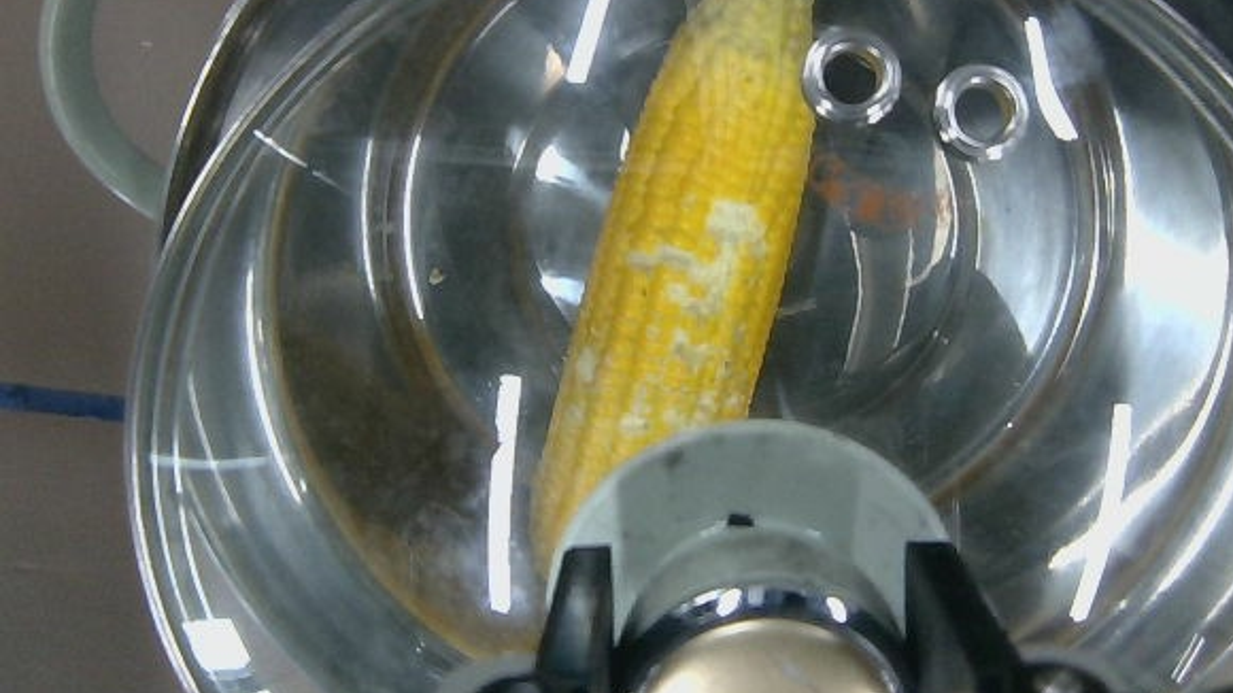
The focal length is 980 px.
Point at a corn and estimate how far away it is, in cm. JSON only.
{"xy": [691, 254], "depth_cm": 22.8}
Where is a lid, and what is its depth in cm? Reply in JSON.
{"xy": [1059, 285], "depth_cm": 23.7}
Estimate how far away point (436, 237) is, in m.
0.239
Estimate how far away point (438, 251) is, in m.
0.240
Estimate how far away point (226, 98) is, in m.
0.186
